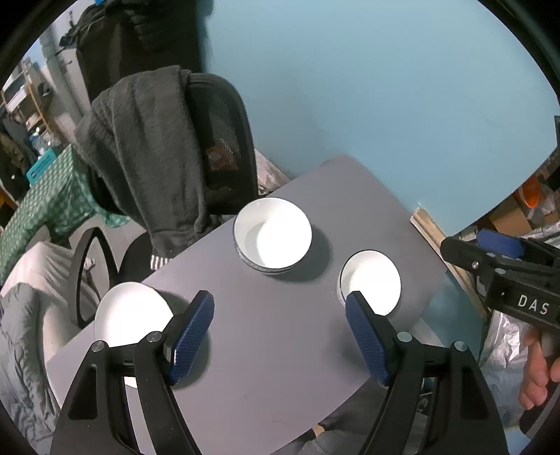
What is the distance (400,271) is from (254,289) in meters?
0.259

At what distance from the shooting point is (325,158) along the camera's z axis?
0.541 m

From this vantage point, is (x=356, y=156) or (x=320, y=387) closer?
(x=320, y=387)

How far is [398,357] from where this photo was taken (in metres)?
0.062

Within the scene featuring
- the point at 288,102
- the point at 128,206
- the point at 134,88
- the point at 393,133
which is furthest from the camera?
the point at 288,102

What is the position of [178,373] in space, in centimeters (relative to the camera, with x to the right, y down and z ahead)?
(-3.7, 5.2, 6.2)

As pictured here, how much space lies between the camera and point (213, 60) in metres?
0.565

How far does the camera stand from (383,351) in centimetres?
6.5

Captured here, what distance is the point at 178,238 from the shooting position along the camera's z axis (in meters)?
0.507

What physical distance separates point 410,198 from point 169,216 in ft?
1.772

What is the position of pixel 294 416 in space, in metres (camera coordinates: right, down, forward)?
(0.023, 0.264, 0.233)

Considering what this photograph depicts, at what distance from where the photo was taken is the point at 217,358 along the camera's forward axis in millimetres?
263

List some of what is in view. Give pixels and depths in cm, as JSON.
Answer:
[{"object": "grey table", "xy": [280, 350], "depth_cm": 27.8}, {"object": "black office chair", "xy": [221, 147], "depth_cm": 35.9}, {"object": "grey sweater", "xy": [147, 147], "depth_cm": 32.1}, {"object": "light blue wall", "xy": [385, 88], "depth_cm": 27.7}]

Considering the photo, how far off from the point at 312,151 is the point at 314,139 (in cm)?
4.6

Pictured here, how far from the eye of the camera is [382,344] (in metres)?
0.068

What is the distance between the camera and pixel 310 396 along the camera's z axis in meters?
0.248

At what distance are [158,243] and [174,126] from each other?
1.041ft

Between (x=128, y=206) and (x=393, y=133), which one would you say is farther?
(x=128, y=206)
